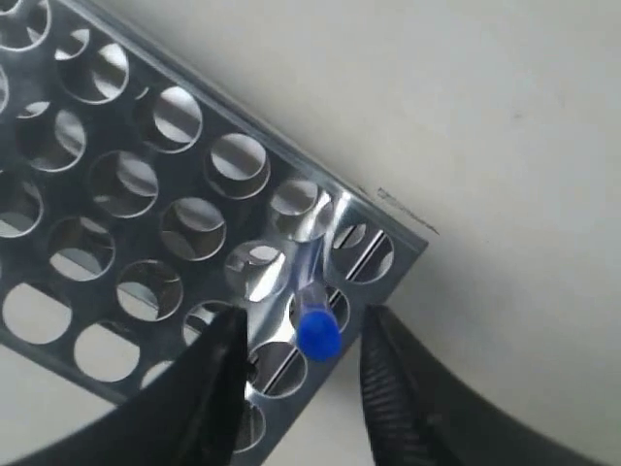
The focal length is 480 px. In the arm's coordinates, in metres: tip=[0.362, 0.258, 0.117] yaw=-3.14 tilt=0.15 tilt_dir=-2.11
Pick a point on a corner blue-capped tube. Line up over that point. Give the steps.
Corner blue-capped tube: at (320, 344)
Where the gripper would land: (300, 306)
Gap right in the image ≈ 0.005 m
Gap up in the image ≈ -0.009 m
Image right, in the arm's axes = (cos(yaw), sin(yaw)) = (cos(-3.14), sin(-3.14)) = (-1.000, -0.002)
Image up, in the arm's axes = (-sin(yaw), cos(yaw)) = (0.002, -1.000)
Move = gap right × image right + gap up × image up = 0.005 × (-1.000, -0.002) + (-0.009) × (0.002, -1.000) = (-0.005, 0.009) m
Goal = tip + move = (0.362, 0.258) + (-0.005, 0.009) = (0.357, 0.267) m
Length of the move = √((-0.005)² + 0.009²) = 0.010 m
Lined up before the move (within 0.02 m)? 0.010 < 0.02, so yes
